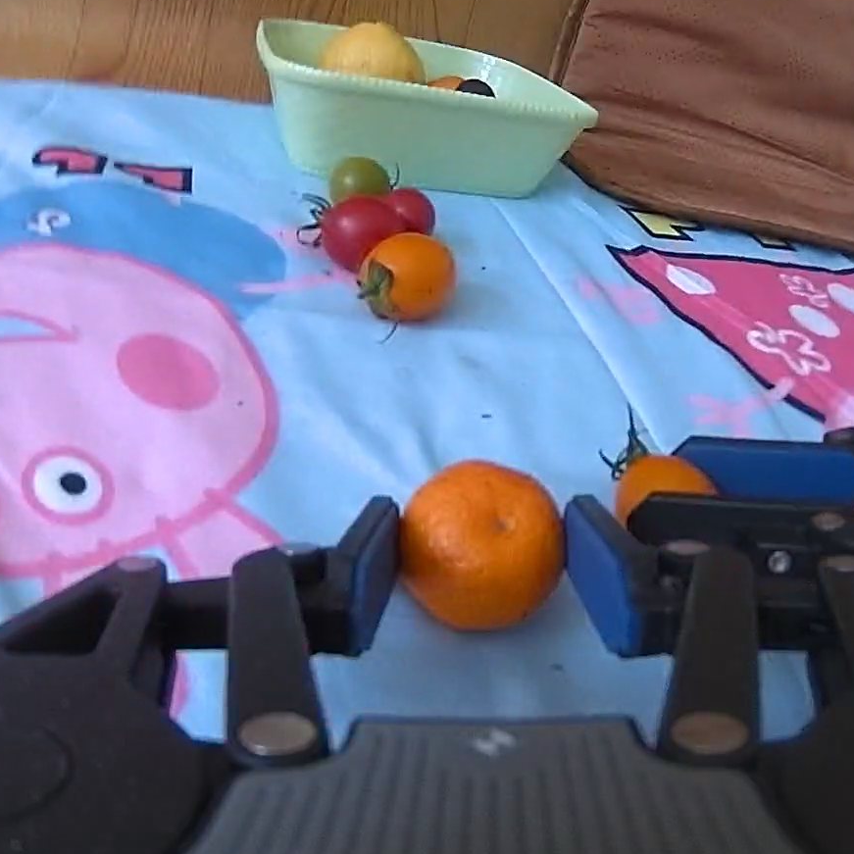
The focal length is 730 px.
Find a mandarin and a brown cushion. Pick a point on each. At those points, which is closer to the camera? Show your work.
Mandarin: at (483, 544), depth ≈ 13.8 cm
Brown cushion: at (750, 64), depth ≈ 52.4 cm
Compare the depths: 13.8 < 52.4
Closer to the camera: mandarin
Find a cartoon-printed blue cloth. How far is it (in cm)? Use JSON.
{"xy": [477, 359], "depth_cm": 24.0}
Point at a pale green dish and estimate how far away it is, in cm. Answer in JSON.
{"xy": [418, 133], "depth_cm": 32.3}
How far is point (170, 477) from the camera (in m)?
0.165
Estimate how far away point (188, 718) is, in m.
0.118
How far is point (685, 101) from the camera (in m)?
0.528
